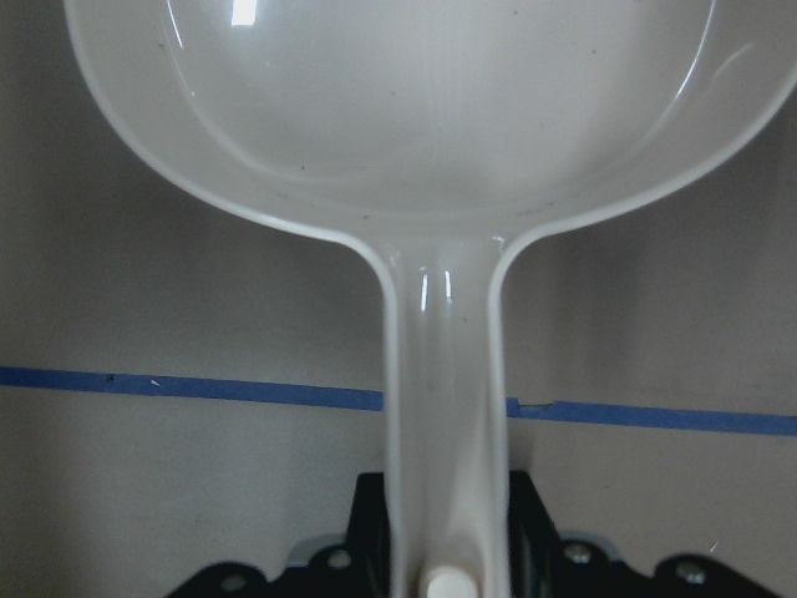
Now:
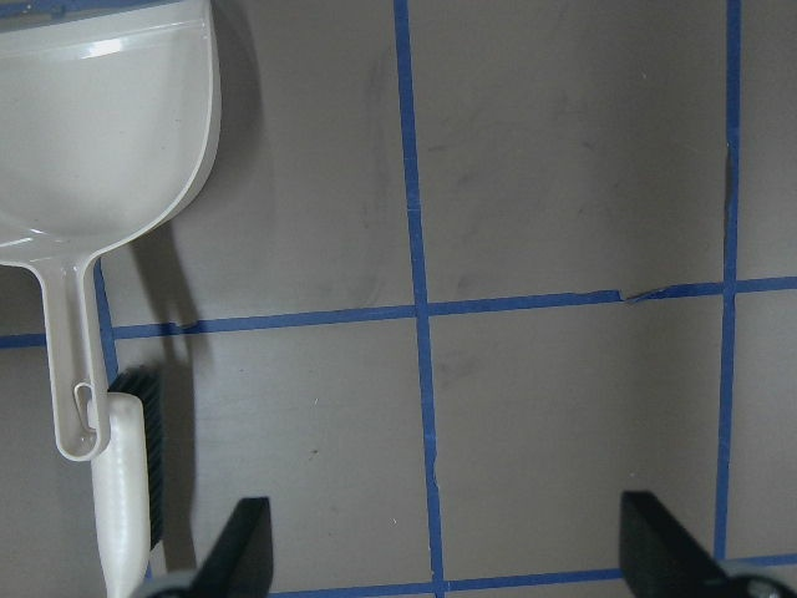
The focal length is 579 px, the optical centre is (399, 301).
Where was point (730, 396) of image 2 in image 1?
out of view
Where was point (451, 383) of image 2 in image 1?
out of view
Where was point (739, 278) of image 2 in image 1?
out of view
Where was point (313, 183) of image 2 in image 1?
out of view
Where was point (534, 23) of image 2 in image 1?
out of view
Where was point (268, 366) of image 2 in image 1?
[656, 487]
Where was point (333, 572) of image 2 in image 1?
out of view
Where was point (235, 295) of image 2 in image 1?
[634, 370]
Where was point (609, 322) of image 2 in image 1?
out of view
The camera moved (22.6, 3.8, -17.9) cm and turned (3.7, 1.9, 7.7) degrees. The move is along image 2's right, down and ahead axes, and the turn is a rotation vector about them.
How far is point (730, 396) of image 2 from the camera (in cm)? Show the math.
In image 1: out of view, so can't triangulate
Depth by eye ≈ 45.6 cm
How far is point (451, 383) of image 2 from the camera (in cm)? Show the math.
In image 1: out of view, so can't triangulate
Depth by eye ≈ 45.3 cm
